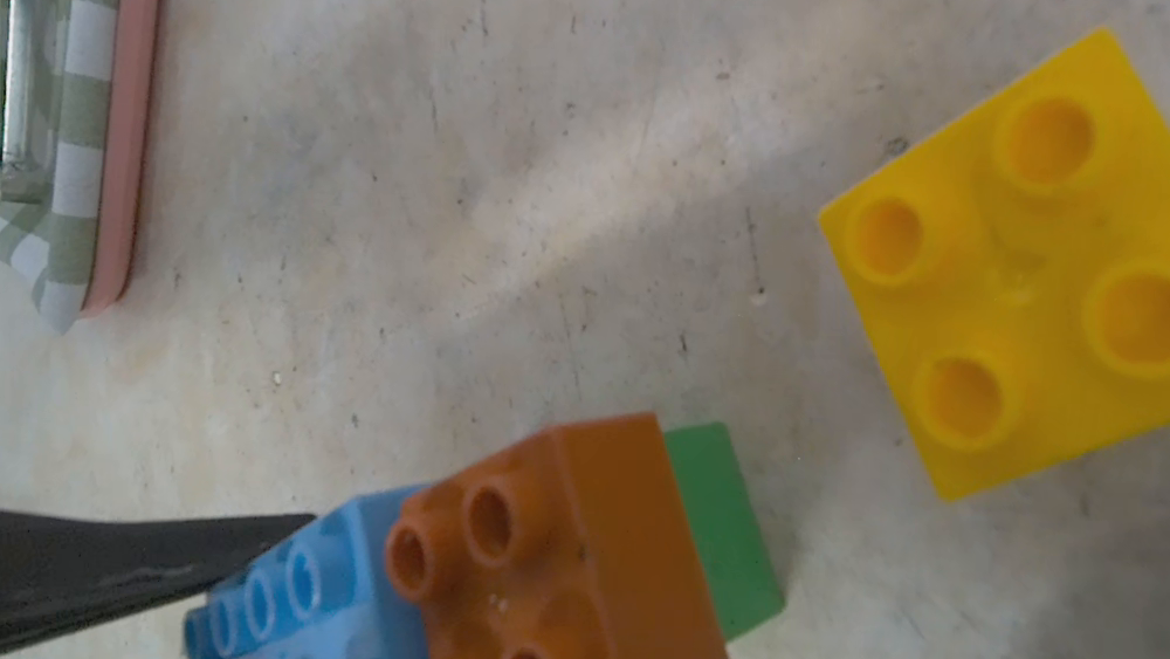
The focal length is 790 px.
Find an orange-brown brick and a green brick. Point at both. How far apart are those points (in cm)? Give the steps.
Orange-brown brick: at (542, 558), depth ≈ 8.5 cm
Green brick: at (729, 544), depth ≈ 12.2 cm
Offset across the image ≈ 2.6 cm
Depth offset = 12.2 - 8.5 = 3.7 cm
Straight-line distance = sqrt(offset across the image^2 + depth offset^2) = sqrt(2.6^2 + 3.7^2) = 4.5 cm
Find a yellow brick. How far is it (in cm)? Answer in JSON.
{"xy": [1057, 295], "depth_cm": 6.9}
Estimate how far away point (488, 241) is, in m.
0.178
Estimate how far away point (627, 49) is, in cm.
15.2
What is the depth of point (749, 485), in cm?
13.3
